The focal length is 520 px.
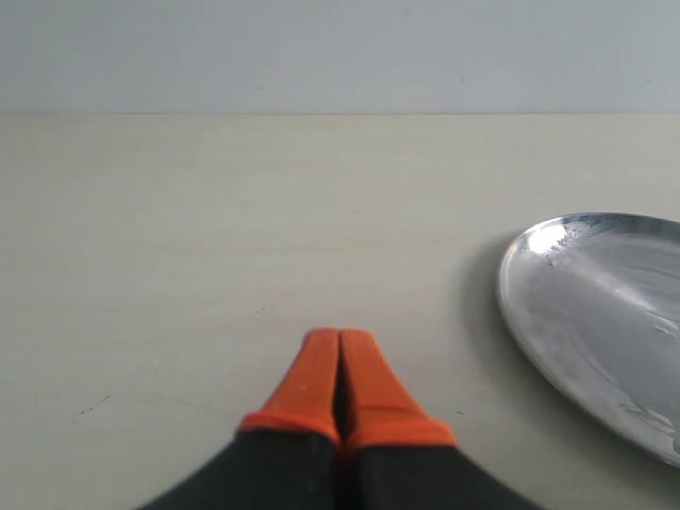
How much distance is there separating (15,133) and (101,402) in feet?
1.343

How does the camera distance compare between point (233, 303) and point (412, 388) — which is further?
point (233, 303)

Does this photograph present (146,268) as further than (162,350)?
Yes

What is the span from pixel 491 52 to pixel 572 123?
0.455 ft

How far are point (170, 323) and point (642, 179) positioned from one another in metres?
0.486

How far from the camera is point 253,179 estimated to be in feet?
1.710

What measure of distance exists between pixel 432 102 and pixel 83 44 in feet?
1.350

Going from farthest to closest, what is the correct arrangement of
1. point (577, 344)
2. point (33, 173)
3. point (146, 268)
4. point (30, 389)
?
point (33, 173)
point (146, 268)
point (577, 344)
point (30, 389)

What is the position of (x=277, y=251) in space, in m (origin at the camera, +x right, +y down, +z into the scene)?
(-0.049, 0.016, 0.426)

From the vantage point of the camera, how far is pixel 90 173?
0.516m

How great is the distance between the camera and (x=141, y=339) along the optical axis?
0.343m

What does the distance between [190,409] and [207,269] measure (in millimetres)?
127

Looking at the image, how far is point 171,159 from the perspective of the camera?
545 mm

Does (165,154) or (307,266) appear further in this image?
(165,154)

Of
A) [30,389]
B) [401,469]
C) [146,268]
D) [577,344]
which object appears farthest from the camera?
[146,268]

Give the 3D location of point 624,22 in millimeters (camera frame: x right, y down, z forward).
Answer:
(340, -248, 629)

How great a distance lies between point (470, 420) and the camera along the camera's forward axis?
303mm

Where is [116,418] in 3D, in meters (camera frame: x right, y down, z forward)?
(-0.124, 0.105, 0.296)

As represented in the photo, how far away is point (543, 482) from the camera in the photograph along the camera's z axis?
27.4cm

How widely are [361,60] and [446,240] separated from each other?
0.284 metres

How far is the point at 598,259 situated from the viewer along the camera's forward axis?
0.431 m

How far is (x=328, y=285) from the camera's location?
395 millimetres

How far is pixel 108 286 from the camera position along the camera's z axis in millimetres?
384
